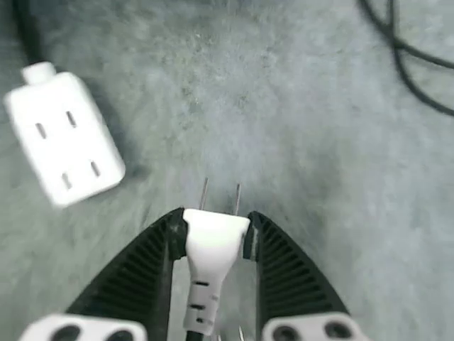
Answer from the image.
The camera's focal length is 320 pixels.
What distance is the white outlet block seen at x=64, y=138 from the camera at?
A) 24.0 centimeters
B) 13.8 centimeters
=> B)
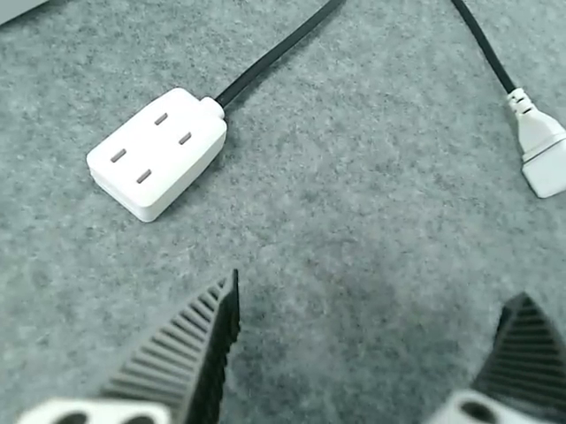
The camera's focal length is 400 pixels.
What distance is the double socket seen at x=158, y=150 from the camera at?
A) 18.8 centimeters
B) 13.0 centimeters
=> B)
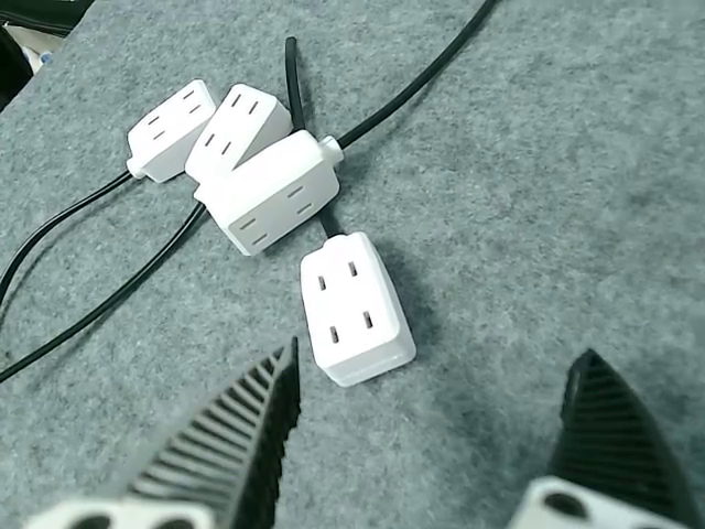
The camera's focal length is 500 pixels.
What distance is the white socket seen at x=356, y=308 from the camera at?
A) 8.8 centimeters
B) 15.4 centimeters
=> B)
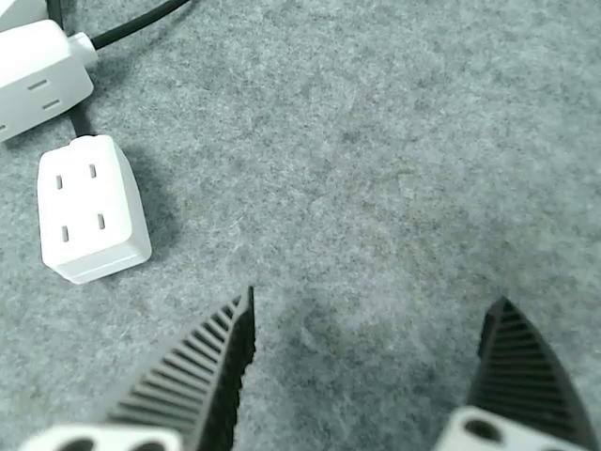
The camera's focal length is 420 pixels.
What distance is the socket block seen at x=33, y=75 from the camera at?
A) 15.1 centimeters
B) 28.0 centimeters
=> A)
